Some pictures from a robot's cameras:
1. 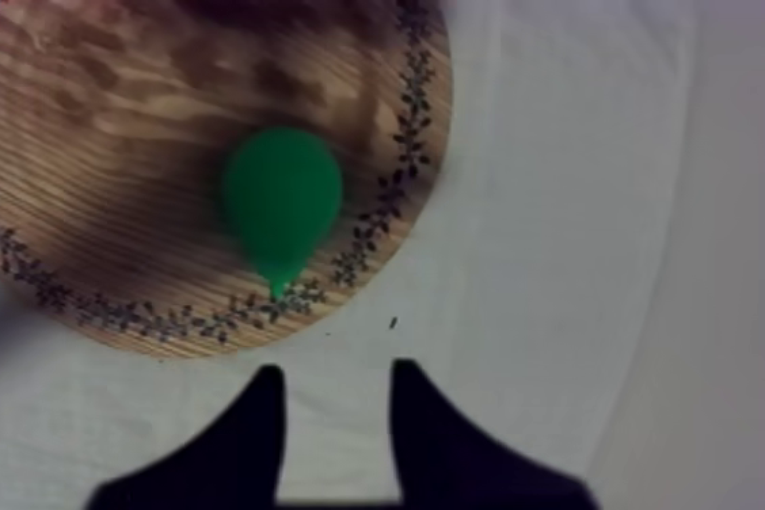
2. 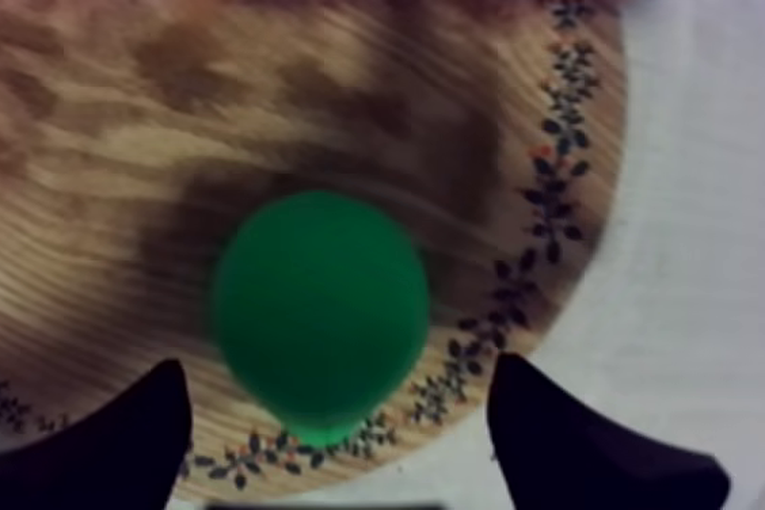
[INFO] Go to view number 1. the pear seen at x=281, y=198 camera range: 10 inches
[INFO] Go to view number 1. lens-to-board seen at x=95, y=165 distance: 10 inches
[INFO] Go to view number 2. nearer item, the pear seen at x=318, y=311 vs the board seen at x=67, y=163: the pear
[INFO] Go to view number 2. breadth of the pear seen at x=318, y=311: 2 inches
